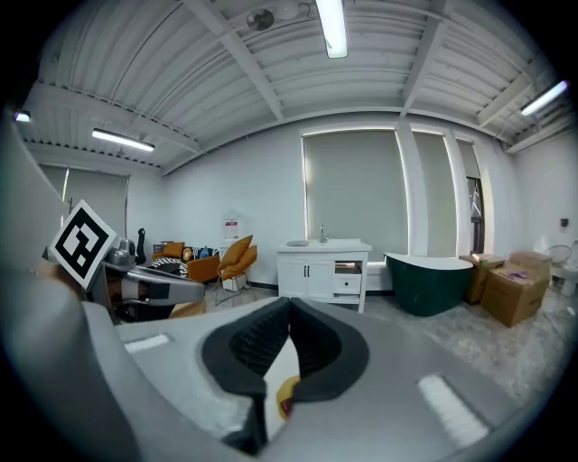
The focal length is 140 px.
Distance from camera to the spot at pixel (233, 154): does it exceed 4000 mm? No.
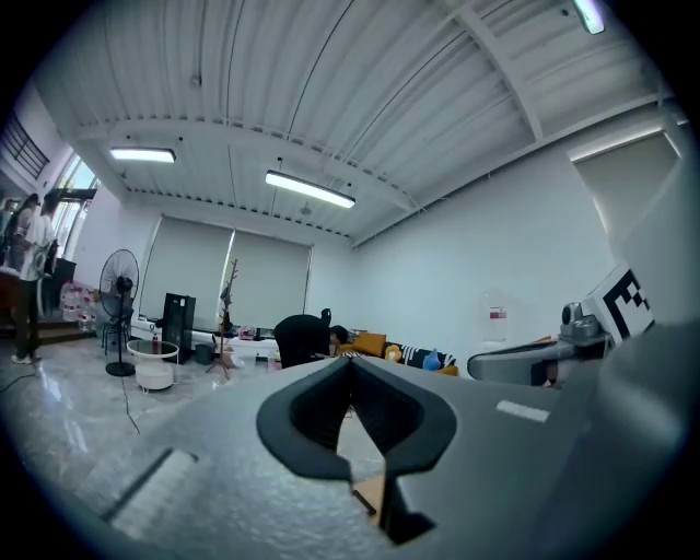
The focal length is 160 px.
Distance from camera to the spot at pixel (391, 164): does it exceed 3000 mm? No.
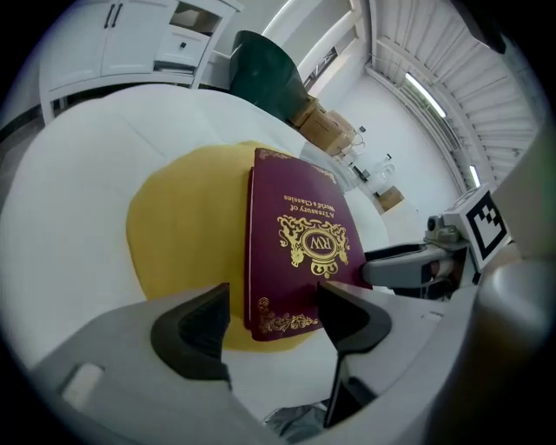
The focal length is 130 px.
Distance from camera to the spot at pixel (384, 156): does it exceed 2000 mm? Yes.
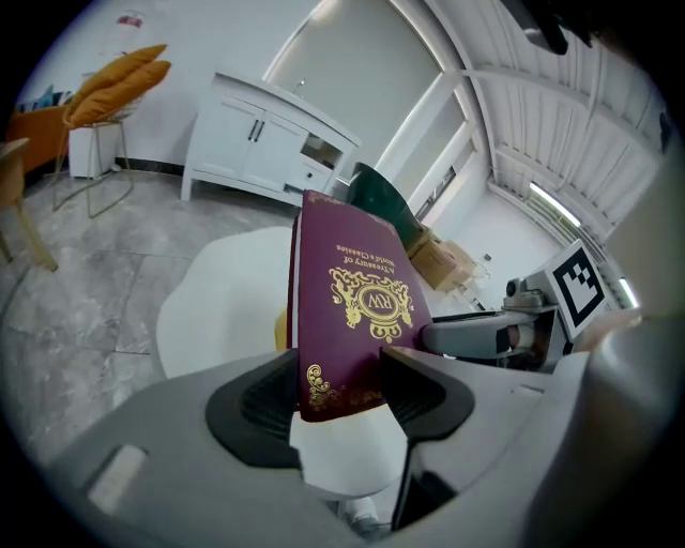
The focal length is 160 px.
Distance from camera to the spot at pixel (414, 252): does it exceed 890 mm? Yes.
